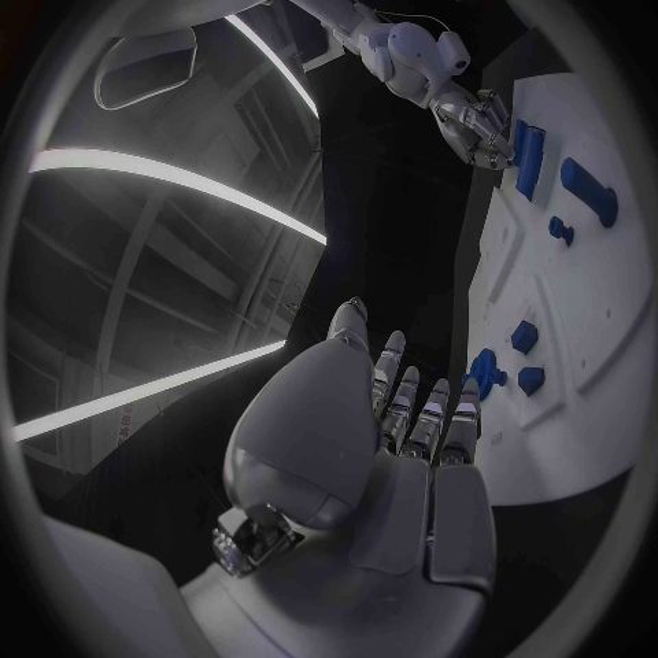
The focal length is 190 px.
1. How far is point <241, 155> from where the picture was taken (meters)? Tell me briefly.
The z-distance from the camera to point <241, 155> is 1.84 metres.
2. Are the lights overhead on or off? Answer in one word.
On
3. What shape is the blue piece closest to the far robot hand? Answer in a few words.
Long and bar-like
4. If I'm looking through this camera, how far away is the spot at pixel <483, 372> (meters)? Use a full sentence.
The z-distance from the camera to the spot at pixel <483, 372> is 0.18 metres.
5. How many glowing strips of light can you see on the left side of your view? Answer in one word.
Three
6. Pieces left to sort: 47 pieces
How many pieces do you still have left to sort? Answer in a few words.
47 pieces
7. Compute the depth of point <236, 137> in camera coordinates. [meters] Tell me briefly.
The camera depth at point <236, 137> is 1.67 metres.
